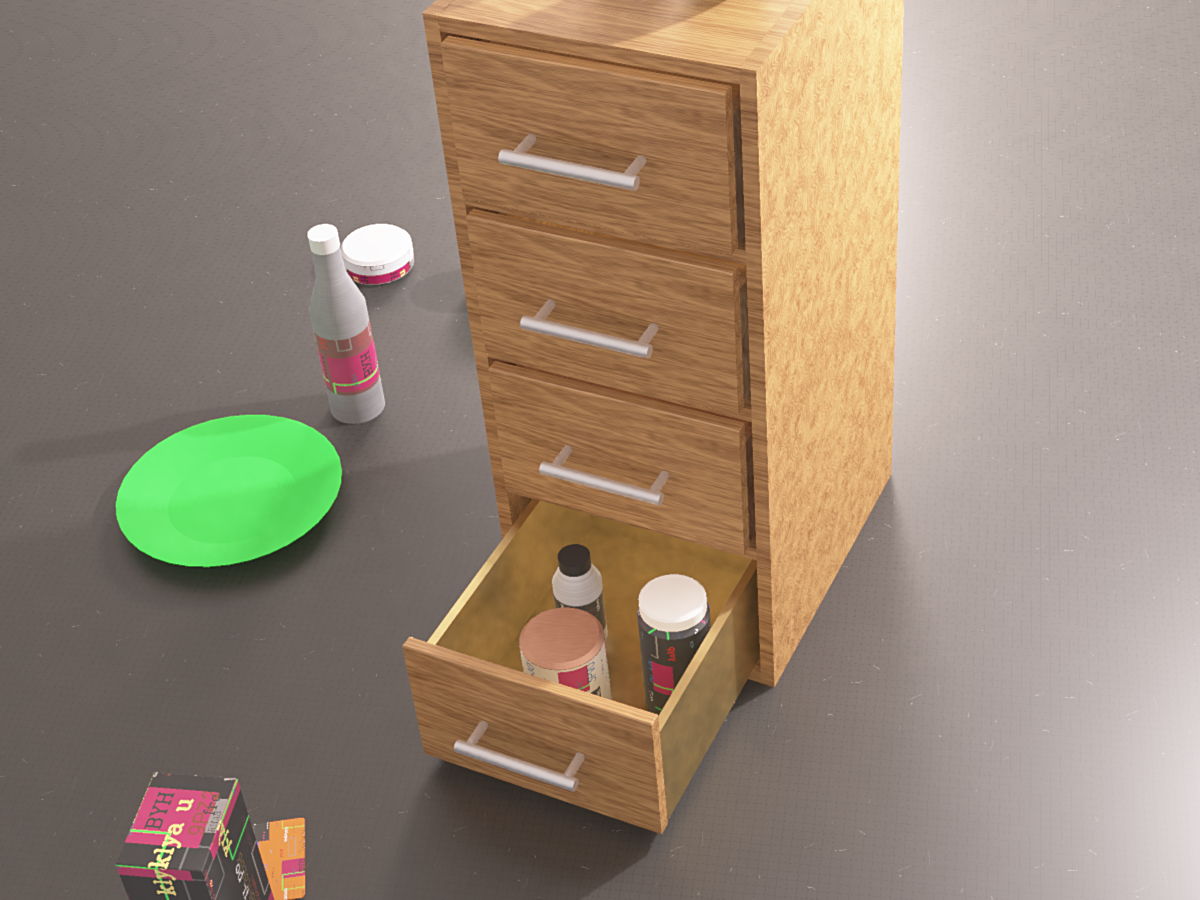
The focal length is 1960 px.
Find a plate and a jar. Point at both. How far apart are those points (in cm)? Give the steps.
Plate: at (228, 490), depth ≈ 205.9 cm
Jar: at (669, 633), depth ≈ 167.3 cm
Offset in the image plane ≈ 46.5 cm
Depth offset = 205.9 - 167.3 = 38.6 cm
Distance = sqrt(offset in the image plane^2 + depth offset^2) = sqrt(46.5^2 + 38.6^2) = 60.4 cm
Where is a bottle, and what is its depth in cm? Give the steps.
Location: (343, 334)
Edges: (313, 329), (368, 318)
Size in pixels = sqrt((368 - 313)^2 + (329 - 318)^2) = 56 px
Actual size ≈ 6.0 cm
Distance from the camera = focal length * actual size / size in pixels = 1960 * 6.0 / 56 = 210.0 cm
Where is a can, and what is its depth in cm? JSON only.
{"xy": [377, 254], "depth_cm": 231.4}
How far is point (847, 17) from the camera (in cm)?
153.1
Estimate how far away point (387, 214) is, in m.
2.441
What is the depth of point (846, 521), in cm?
188.8
